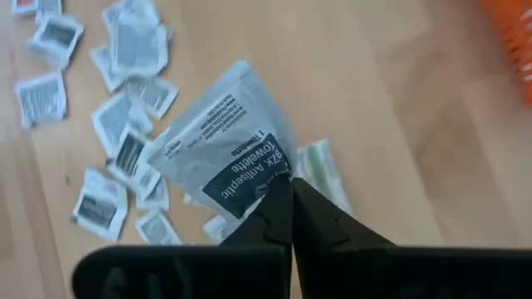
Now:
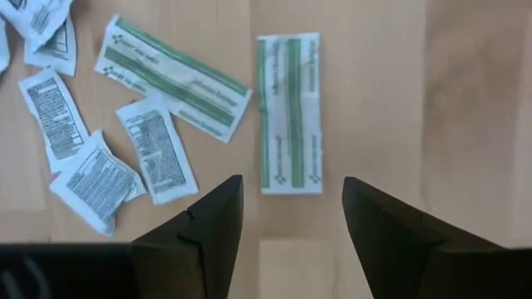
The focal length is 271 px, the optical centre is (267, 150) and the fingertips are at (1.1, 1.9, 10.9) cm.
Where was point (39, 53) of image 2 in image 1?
[147, 201]
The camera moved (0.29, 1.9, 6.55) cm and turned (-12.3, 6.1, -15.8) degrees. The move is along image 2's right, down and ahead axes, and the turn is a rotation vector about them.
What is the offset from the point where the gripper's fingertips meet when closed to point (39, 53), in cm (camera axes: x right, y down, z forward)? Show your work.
Same point in image 1: (147, 201)
Lens distortion: small
With the camera's turn undone = (147, 201) rotated by (12.3, -6.1, 15.8) degrees = (110, 104)
Parallax in x = 110 - 39 = 71 px
Pixels from centre = 110 - 267 = -157 px
Depth = (focal length · move right - pixels from centre · move ahead) / parallax = (271 · 0.29 - (-157) · 6.55) / 71 = (78.59 - (-1028.35)) / 71 = 1106.94 / 71 = 15.6 cm
Right of the camera ≈ -13.3 cm
Down from the camera ≈ -5.6 cm
From the fingertips = (right, down, depth) - fingertips = (-13.3, -5.6, 15.6) - (1.1, 1.9, 10.9) = (-14.4, -7.5, 4.7) cm
Between the fingers? no
